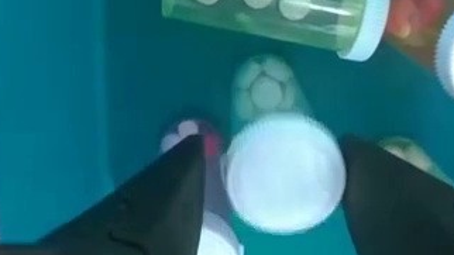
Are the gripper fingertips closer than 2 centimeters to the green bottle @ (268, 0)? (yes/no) No.
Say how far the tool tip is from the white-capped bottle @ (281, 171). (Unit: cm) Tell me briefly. 1.2 centimeters in a straight line.
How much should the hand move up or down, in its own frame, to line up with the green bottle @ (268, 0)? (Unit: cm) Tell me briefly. Shift 2.8 centimeters up.
